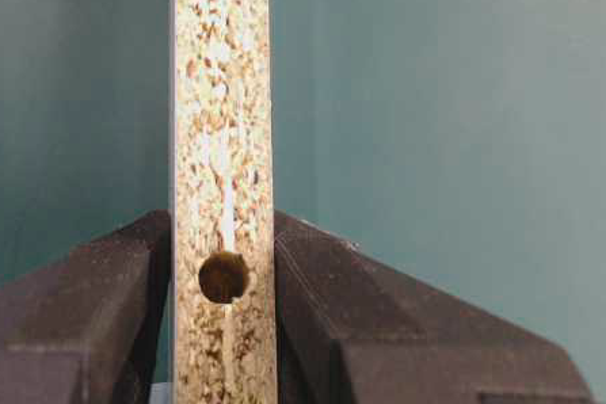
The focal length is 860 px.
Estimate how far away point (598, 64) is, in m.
0.196
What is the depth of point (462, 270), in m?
0.185
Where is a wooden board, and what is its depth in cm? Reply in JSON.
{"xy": [224, 88], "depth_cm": 13.4}
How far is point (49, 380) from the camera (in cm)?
8.0
